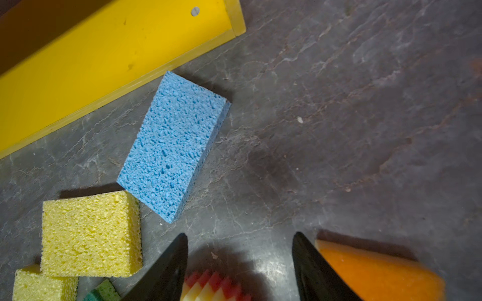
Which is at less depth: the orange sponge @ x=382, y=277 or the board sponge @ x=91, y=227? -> orange sponge
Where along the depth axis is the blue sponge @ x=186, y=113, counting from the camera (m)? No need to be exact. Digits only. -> 0.16
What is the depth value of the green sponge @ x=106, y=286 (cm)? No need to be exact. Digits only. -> 18
